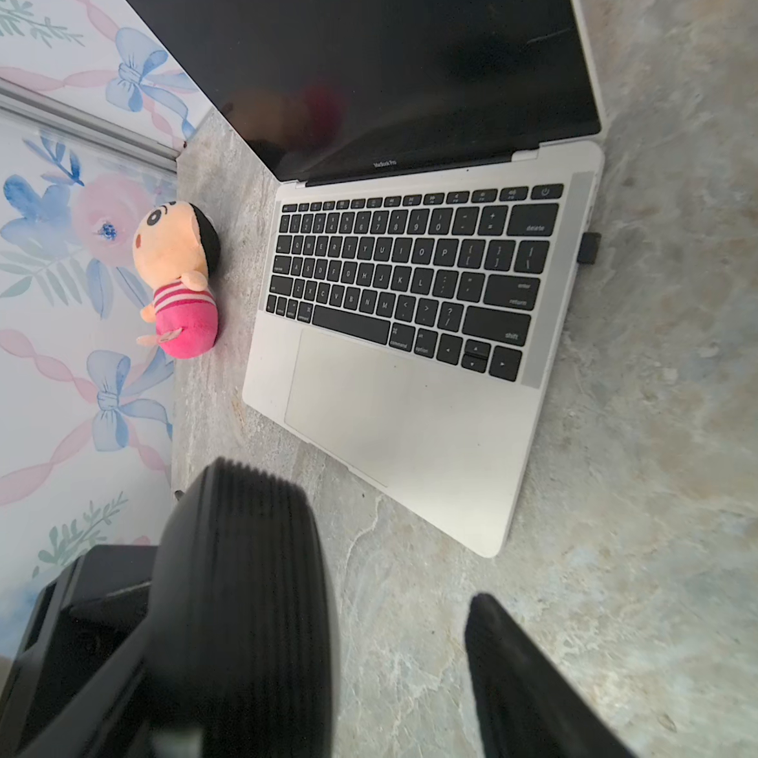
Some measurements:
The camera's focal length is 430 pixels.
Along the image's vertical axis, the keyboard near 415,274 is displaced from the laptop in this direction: down.
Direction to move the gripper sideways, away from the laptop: left.
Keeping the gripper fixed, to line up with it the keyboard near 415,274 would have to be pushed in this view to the left.
